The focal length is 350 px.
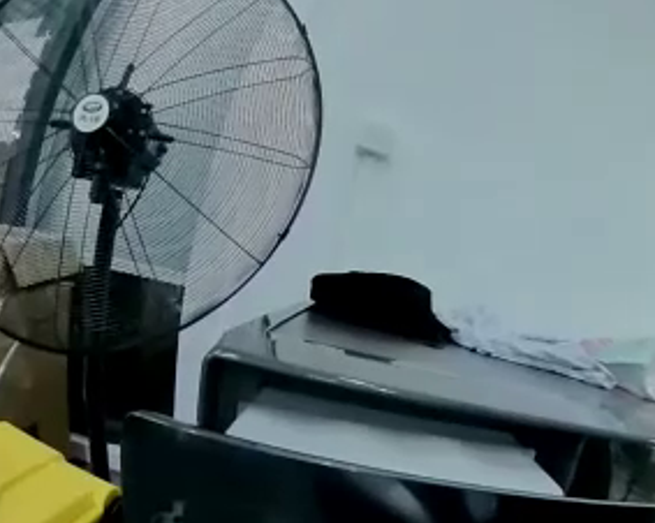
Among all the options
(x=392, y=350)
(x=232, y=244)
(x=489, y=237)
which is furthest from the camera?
(x=489, y=237)

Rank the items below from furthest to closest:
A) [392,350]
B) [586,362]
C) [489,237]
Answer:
[489,237]
[586,362]
[392,350]

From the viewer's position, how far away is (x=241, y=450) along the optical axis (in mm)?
109

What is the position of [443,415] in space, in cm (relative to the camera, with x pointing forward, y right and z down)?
(14.7, 5.2, 7.2)

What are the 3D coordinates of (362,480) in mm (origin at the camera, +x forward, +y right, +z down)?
(94, 7, 66)

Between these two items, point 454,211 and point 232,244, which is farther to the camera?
point 454,211

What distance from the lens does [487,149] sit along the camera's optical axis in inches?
35.85

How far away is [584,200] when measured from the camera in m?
0.875

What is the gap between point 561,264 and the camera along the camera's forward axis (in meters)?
0.872

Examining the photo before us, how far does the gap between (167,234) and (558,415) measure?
877mm

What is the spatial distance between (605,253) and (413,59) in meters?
0.795

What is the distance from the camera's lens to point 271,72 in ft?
2.429

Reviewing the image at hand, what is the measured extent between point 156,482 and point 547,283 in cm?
102.1

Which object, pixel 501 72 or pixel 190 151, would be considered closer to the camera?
pixel 190 151

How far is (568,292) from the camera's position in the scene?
0.865 m

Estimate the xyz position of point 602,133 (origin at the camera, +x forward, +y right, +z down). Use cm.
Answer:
(88.0, 78.9, -46.3)

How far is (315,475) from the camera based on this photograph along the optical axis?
99 millimetres

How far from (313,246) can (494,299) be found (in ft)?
1.648

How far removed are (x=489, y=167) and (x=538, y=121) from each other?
218mm

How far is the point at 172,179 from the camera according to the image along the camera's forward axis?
32.14 inches

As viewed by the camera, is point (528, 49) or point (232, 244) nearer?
point (232, 244)

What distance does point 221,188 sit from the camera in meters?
0.794

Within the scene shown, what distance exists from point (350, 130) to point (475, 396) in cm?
88.4
